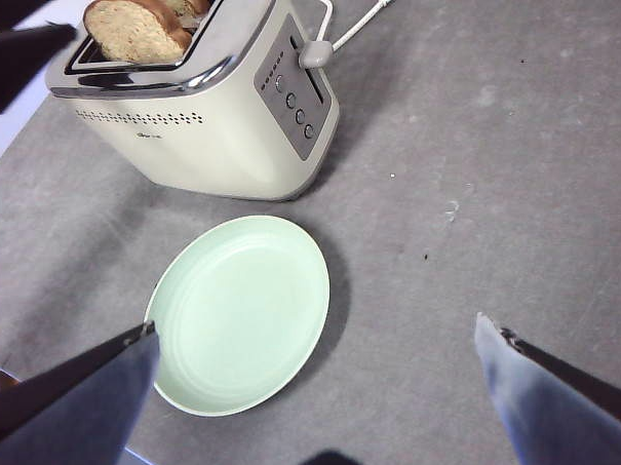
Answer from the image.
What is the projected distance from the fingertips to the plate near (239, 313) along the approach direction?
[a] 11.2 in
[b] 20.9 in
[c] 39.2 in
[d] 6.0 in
a
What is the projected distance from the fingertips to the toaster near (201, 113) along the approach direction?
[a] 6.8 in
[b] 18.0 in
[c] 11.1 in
c
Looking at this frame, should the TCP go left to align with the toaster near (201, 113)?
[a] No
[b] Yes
b
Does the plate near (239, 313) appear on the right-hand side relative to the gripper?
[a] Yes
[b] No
b
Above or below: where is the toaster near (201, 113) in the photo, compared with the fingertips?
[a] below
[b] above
b
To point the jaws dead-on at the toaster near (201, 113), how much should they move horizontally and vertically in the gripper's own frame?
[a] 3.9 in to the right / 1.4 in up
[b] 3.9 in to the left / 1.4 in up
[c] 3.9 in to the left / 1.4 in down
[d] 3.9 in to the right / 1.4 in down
b
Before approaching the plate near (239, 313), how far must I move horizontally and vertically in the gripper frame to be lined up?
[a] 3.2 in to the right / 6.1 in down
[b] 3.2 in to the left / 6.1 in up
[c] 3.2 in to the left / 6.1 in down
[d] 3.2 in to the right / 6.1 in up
c
